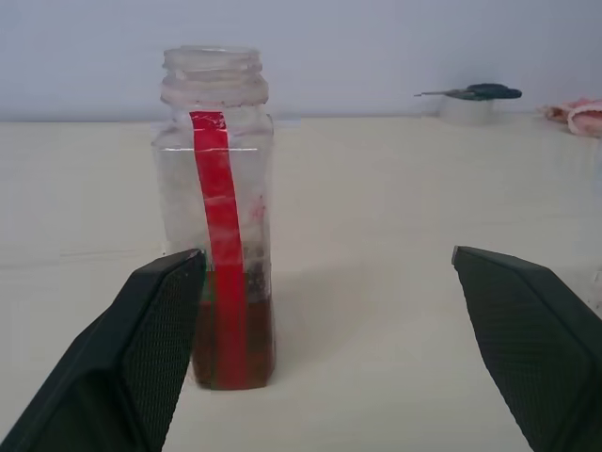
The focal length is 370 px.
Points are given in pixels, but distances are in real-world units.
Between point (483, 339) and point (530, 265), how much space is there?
22 mm

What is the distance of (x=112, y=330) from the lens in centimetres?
6.2

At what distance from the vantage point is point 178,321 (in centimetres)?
8.0

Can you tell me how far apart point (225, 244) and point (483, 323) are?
0.094m

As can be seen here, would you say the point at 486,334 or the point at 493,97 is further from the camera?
the point at 493,97

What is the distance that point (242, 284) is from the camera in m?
0.156

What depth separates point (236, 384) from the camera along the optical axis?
0.179 meters

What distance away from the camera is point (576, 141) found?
2.031ft

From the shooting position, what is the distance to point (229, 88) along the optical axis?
0.129m

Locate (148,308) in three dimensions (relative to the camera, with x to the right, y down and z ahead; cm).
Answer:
(-2.8, 1.4, 6.7)

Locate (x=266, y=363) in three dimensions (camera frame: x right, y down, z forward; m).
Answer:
(-0.017, 0.068, 0.186)

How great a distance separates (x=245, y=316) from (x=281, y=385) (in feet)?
0.187

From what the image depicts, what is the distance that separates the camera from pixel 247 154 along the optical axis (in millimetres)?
135

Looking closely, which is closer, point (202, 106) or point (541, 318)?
point (541, 318)

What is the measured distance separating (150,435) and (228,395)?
0.134 m

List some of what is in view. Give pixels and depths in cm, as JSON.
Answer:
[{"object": "reddish-brown drink", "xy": [234, 341], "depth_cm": 16.7}]

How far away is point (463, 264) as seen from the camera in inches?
3.89

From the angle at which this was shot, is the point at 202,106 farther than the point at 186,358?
Yes
